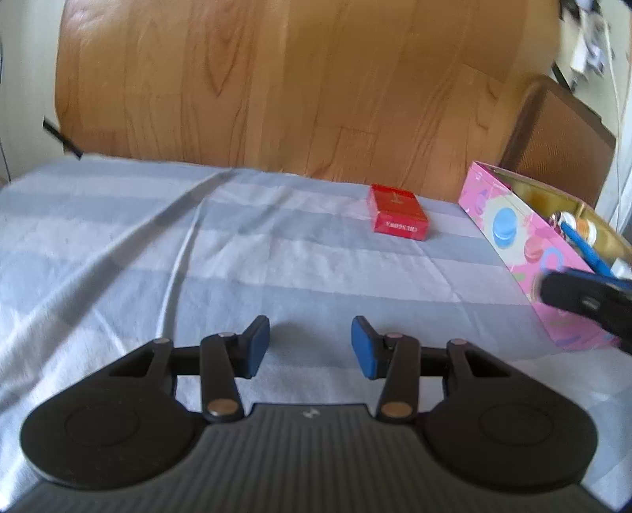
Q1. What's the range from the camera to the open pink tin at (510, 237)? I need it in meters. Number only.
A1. 0.272

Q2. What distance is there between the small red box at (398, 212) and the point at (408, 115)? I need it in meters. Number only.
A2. 0.172

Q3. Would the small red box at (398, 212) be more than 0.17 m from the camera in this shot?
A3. Yes.

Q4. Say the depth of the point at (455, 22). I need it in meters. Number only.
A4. 0.258

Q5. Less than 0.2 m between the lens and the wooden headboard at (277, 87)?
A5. No.

